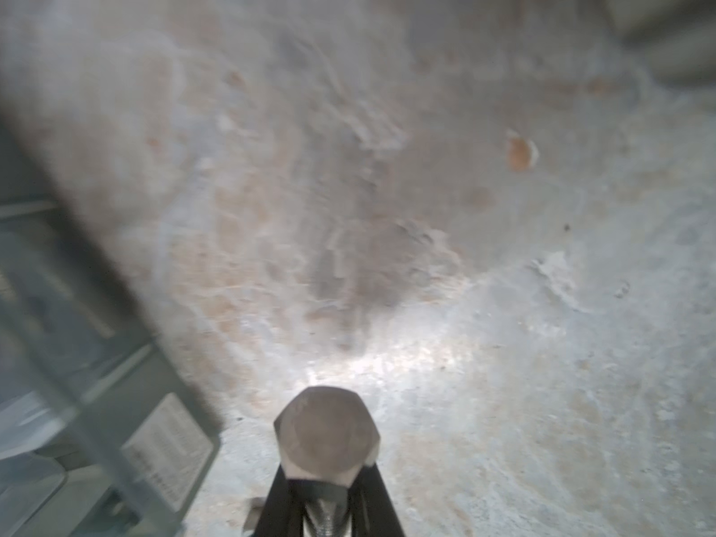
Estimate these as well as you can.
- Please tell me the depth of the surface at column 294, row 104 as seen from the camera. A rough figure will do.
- 10 centimetres.
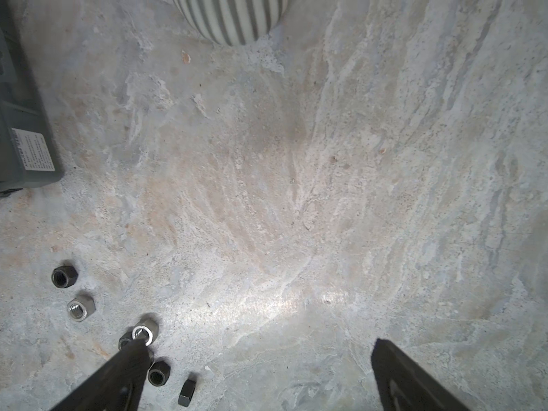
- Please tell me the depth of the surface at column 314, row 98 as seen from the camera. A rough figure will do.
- 22 centimetres.
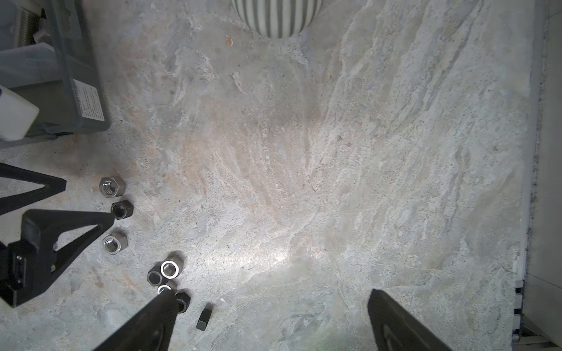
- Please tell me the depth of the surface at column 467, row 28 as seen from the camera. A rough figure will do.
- 22 centimetres.
